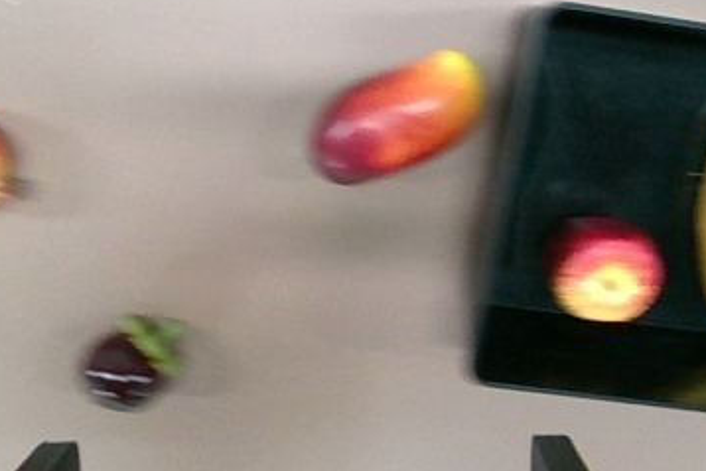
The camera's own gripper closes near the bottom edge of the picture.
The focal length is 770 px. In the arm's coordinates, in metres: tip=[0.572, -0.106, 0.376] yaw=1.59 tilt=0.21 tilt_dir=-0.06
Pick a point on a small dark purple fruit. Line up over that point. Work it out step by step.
Small dark purple fruit: at (125, 363)
Going straight down, the gripper lands at: (349, 115)
Gap right in the picture ≈ -0.163 m
Gap up in the picture ≈ -0.177 m
Picture right, in the arm's axes = (cos(yaw), sin(yaw)) = (cos(1.59), sin(1.59)) = (-0.019, 1.000)
Picture up, in the arm's axes = (-sin(yaw), cos(yaw)) = (-1.000, -0.019)
Move = gap right × picture right + gap up × picture up = -0.163 × (-0.019, 1.000) + (-0.177) × (-1.000, -0.019) = (0.180, -0.160) m
Goal = tip + move = (0.572, -0.106) + (0.180, -0.160) = (0.752, -0.266) m
Distance to move = √(0.180² + (-0.160)²) = 0.241 m
Lined up before moving (within 0.02 m)? 0.241 ≥ 0.02, so no
